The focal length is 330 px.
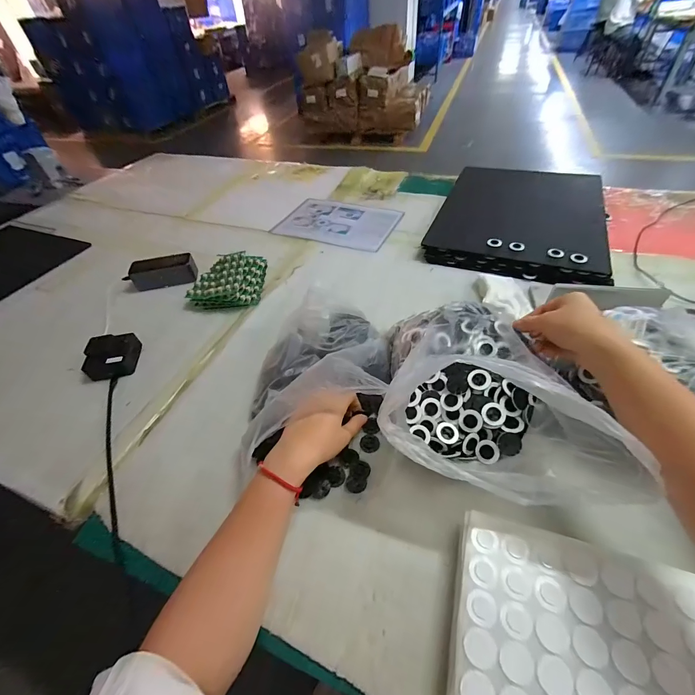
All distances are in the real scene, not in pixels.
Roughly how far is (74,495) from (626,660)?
0.61m

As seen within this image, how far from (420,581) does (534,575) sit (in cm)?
11.2

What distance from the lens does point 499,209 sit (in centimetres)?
76.3

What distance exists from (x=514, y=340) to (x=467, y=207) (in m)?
0.49

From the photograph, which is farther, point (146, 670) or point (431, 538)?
point (431, 538)

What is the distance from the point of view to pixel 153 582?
0.39m

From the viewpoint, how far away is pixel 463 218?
768 mm

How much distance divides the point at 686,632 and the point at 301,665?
1.117 feet

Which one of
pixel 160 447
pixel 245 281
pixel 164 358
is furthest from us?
pixel 245 281

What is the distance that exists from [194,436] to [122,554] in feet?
0.50

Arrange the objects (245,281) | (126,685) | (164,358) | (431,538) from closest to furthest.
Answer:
(126,685) → (431,538) → (164,358) → (245,281)

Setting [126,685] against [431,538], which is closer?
[126,685]

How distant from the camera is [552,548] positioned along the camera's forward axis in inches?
13.01

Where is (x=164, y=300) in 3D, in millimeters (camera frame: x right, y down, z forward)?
(-392, -100, 713)

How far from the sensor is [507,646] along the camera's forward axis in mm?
285

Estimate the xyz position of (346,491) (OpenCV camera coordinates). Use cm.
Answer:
(-0.1, 18.3, 42.4)

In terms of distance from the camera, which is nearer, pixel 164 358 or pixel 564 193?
pixel 164 358

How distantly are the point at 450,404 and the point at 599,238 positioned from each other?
0.56 m

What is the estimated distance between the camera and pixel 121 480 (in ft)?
1.44

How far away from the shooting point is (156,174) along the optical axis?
124.2 cm

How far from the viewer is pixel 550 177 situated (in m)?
0.82

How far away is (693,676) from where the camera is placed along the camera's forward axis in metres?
0.27

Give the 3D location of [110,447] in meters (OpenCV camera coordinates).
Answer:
(-0.336, 0.142, 0.473)
